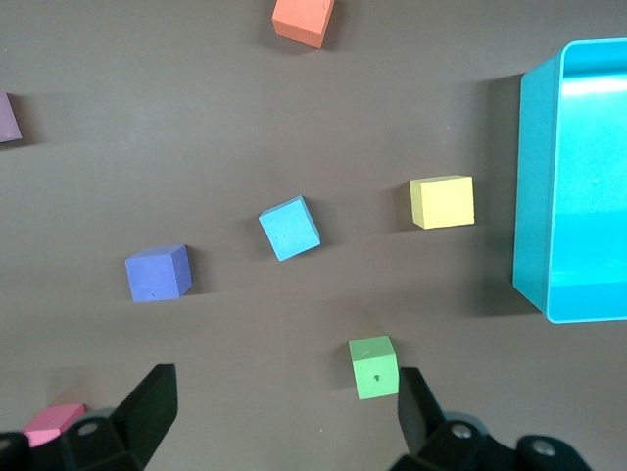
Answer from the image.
- I'm trying to aim at the blue block at pixel <288, 225> — tell me the sideways and up/down shift. (in meters)
= left by 0.021 / up by 0.038
- How far forward until the jaws are level with the orange block at pixel <301, 20>? (in meters)
= 0.303
- From the gripper's perspective, how far above or below its aim is the orange block at pixel <301, 20>? (in meters)
= up by 0.276
- How much farther forward along the gripper's pointing direction is the blue block at pixel <288, 225> than the fingertips? (in meters)
= 0.319
